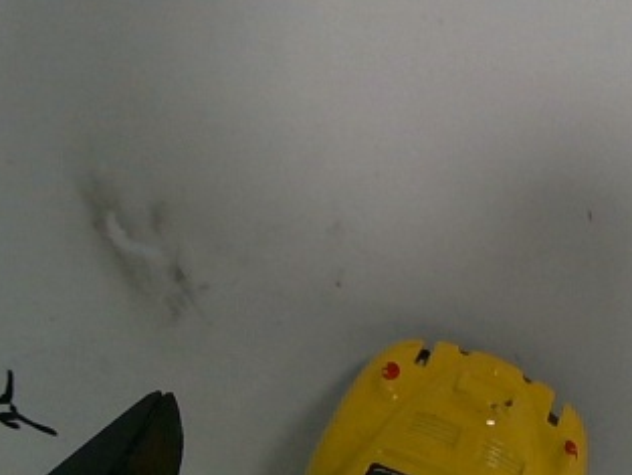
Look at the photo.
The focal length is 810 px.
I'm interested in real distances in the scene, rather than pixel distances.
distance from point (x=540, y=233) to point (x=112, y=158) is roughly 7.9 centimetres
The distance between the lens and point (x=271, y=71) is 14.5 centimetres.
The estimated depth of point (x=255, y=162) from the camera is 14.8 centimetres.
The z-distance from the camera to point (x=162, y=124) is 15.1 centimetres.
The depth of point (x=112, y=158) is 15.5 centimetres.
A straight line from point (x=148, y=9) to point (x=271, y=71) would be 2.5 centimetres long.
